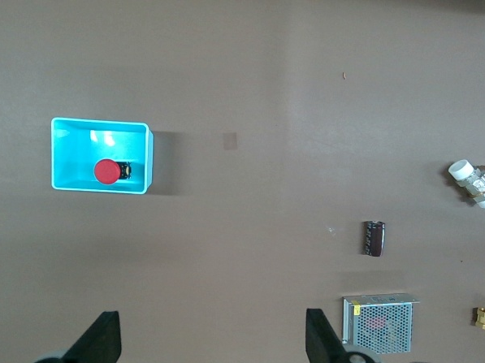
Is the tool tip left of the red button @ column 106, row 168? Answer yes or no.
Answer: No.
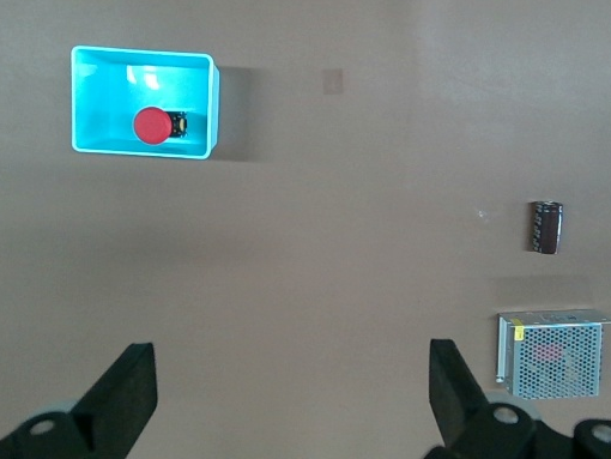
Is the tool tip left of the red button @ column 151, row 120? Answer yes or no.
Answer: No.
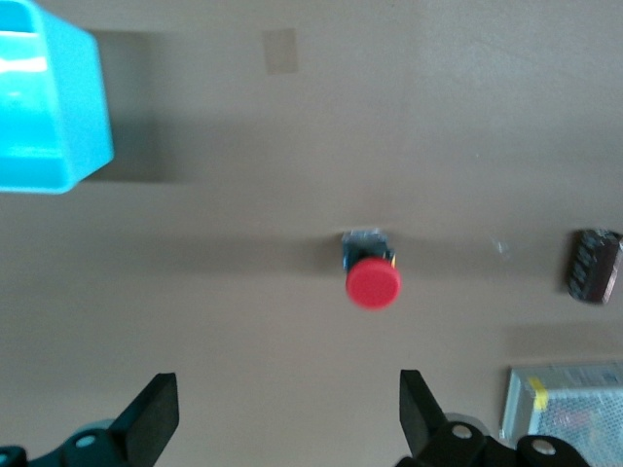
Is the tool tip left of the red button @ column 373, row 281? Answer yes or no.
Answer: Yes.
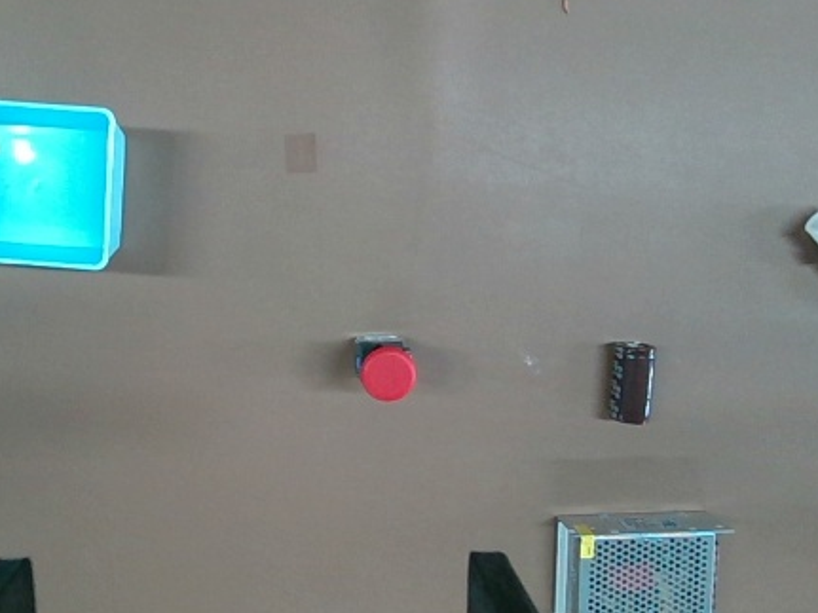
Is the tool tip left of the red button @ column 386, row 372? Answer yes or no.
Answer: Yes.
